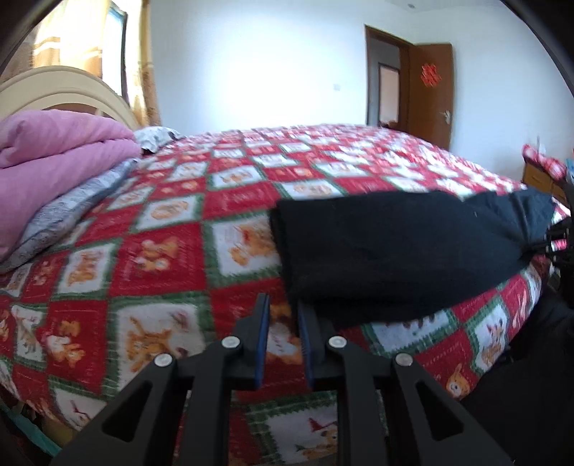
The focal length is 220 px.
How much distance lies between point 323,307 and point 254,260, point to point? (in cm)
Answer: 7.8 centimetres
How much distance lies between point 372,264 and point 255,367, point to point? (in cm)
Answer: 10.9 centimetres
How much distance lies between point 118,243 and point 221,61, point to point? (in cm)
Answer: 236.7 centimetres
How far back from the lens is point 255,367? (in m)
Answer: 0.067 metres
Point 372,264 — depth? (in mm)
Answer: 143 millimetres
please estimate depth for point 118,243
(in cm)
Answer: 19.7 centimetres
